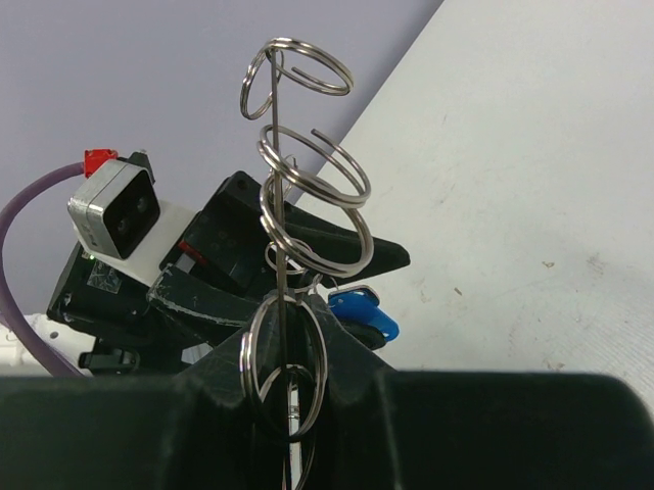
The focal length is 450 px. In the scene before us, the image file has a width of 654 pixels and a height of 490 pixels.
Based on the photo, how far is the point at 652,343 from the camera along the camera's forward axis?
1.094ft

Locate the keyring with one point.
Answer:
(266, 208)

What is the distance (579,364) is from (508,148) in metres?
0.252

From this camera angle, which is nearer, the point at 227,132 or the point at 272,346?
the point at 272,346

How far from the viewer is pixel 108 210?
0.742 feet

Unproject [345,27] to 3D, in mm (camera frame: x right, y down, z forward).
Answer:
(30, -350, 711)

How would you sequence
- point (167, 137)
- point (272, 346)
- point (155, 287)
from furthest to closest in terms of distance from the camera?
point (167, 137) > point (155, 287) > point (272, 346)

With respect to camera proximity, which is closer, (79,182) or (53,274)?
(79,182)

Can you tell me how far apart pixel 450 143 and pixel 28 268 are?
671mm

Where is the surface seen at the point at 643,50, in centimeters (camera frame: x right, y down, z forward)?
(30.6, -18.9, 44.2)

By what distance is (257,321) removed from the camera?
10.7 cm

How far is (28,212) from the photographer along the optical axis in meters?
0.648

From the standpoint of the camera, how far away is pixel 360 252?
26.4cm

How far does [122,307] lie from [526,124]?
1.490 feet

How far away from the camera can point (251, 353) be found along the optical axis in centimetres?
8.7

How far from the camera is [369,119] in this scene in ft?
2.436

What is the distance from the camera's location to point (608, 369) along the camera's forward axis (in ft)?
1.134

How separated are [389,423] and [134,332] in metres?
0.311
